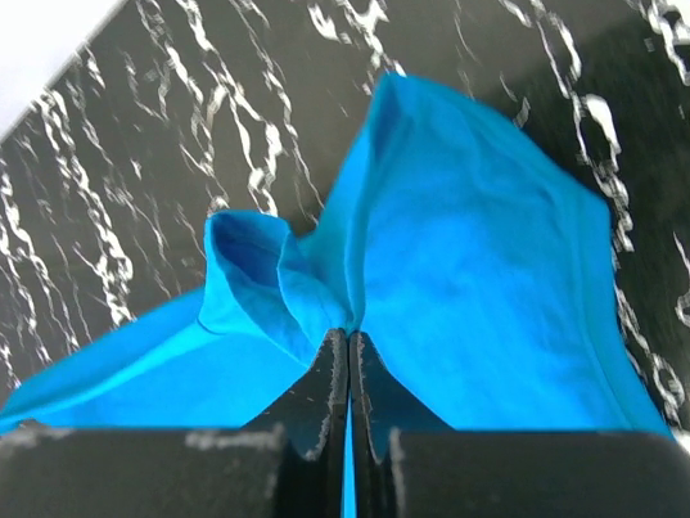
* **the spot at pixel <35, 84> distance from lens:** 50.9 cm.
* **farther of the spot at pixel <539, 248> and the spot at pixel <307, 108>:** The spot at pixel <307, 108>.
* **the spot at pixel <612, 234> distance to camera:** 27.8 cm.
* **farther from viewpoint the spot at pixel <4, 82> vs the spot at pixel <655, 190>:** The spot at pixel <4, 82>.
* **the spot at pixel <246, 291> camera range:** 31.6 cm.
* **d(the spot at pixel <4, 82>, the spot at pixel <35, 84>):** 2.7 cm.
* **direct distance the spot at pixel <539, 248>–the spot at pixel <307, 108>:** 19.1 cm.
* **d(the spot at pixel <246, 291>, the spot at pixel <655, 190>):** 24.1 cm.
